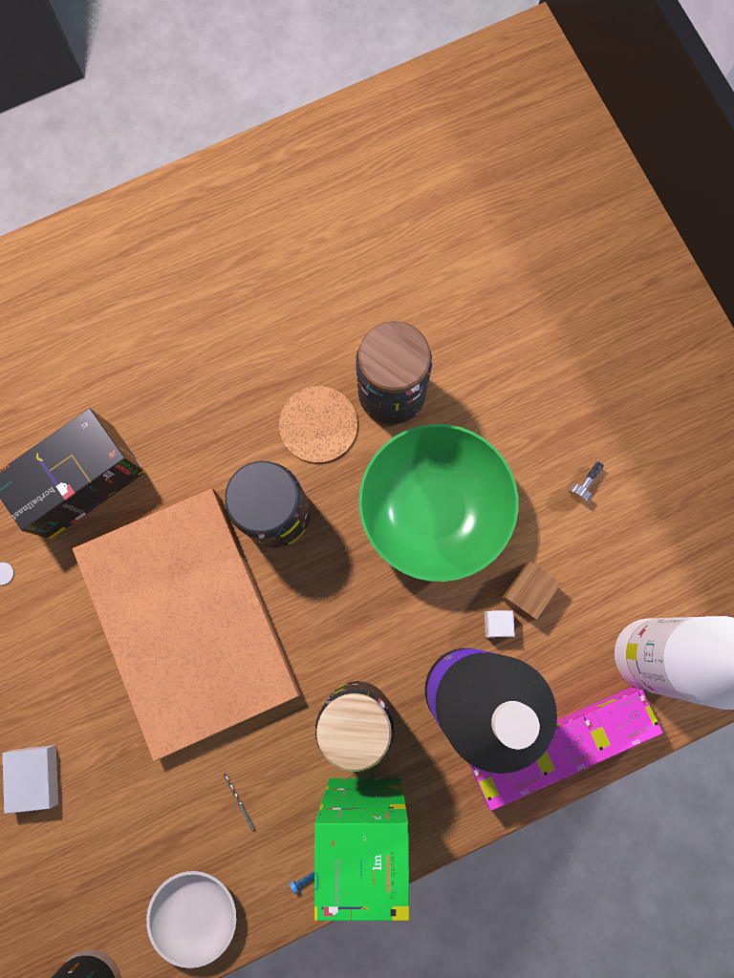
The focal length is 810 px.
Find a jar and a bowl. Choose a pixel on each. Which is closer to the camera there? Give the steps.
Jar: at (355, 727), depth ≈ 71.0 cm
Bowl: at (439, 502), depth ≈ 88.3 cm
Depths: 71.0 < 88.3
Closer: jar
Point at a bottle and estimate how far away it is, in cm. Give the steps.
Location: (491, 709)
Opposite edges: (446, 735), (540, 675)
Size in pixels = √((540 − 446)² + (735 − 675)²) = 112 px
True size ≈ 8.5 cm
Depth = focal length × true size / size in pixels = 810 × 8.5 / 112 = 61.5 cm
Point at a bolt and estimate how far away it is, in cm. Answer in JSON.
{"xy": [586, 484], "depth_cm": 87.1}
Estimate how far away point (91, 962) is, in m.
0.787
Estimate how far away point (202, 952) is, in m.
0.802
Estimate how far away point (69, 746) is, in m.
0.848
